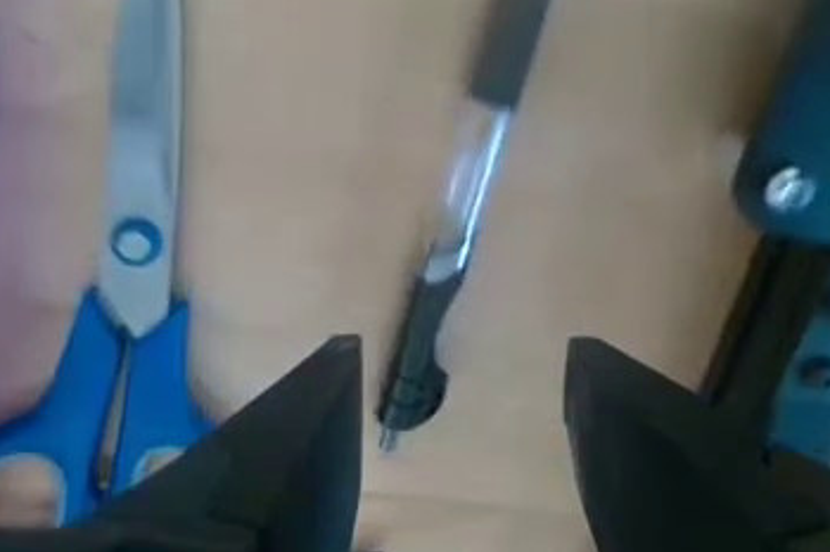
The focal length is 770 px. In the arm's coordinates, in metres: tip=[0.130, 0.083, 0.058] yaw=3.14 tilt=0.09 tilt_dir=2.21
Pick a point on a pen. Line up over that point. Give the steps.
Pen: pixel (473, 164)
Where the gripper would land: (426, 193)
Gap right in the picture ≈ 0.010 m
Gap up in the picture ≈ 0.006 m
Picture right, in the arm's axes = (cos(yaw), sin(yaw)) = (cos(3.14), sin(3.14)) = (-1.000, 0.002)
Picture up, in the arm's axes = (-sin(yaw), cos(yaw)) = (-0.002, -1.000)
Move = gap right × picture right + gap up × picture up = 0.010 × (-1.000, 0.002) + 0.006 × (-0.002, -1.000) = (-0.010, -0.006) m
Goal = tip + move = (0.130, 0.083) + (-0.010, -0.006) = (0.120, 0.077) m
Distance to move = √((-0.010)² + (-0.006)²) = 0.012 m
Lined up before the move (within 0.02 m)? 0.012 < 0.02, so yes
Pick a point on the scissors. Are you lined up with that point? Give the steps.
Scissors: pixel (131, 292)
Where the gripper would land: (426, 193)
Gap right in the picture ≈ -0.067 m
Gap up in the picture ≈ -0.022 m
Picture right, in the arm's axes = (cos(yaw), sin(yaw)) = (cos(3.14), sin(3.14)) = (-1.000, 0.002)
Picture up, in the arm's axes = (-sin(yaw), cos(yaw)) = (-0.002, -1.000)
Move = gap right × picture right + gap up × picture up = -0.067 × (-1.000, 0.002) + (-0.022) × (-0.002, -1.000) = (0.067, 0.022) m
Goal = tip + move = (0.130, 0.083) + (0.067, 0.022) = (0.197, 0.105) m
Distance to move = √(0.067² + 0.022²) = 0.071 m
Lined up (within 0.02 m)? 0.071 ≥ 0.02, so no
